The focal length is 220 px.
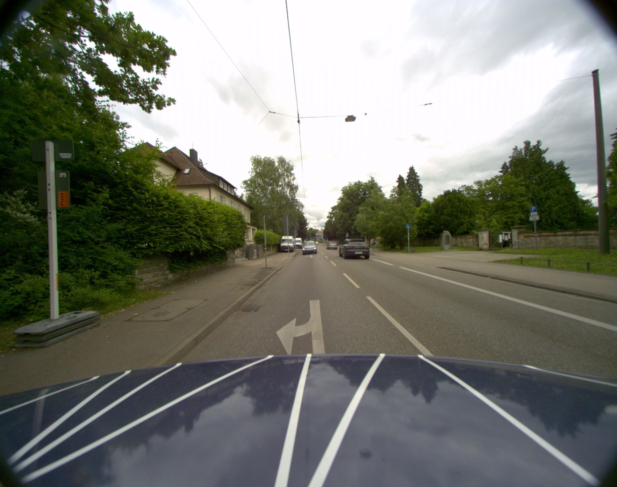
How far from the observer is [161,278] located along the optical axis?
7.48 m

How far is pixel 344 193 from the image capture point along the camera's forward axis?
5841cm

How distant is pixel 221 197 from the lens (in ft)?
80.0

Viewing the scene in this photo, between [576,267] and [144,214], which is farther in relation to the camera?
[576,267]

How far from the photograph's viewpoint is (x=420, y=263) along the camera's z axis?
13057 mm

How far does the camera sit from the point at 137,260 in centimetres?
636

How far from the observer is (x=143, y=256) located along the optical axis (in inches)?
249

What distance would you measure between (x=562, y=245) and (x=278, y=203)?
30.3 m

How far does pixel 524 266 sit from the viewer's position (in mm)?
9397

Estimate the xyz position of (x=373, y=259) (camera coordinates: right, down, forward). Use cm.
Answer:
(463, 94, 1563)

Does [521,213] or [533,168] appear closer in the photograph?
[521,213]

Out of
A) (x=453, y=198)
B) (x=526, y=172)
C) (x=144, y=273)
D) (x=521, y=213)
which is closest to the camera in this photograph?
(x=144, y=273)

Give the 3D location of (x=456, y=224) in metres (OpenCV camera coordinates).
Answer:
(17.06, -2.45, 25.22)

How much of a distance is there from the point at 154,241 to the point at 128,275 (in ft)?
3.79

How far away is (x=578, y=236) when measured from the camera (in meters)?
14.4

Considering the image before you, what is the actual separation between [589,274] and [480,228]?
16.7 m

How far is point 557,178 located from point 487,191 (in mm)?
11176

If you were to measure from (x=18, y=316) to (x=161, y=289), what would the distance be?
11.8ft

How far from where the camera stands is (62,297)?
14.9 ft

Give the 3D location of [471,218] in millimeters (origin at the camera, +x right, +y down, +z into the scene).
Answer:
(18225, -3116, 24347)

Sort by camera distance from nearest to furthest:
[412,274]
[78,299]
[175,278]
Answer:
[78,299] → [175,278] → [412,274]

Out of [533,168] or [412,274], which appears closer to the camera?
[412,274]

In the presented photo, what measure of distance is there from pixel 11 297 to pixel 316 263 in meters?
11.9
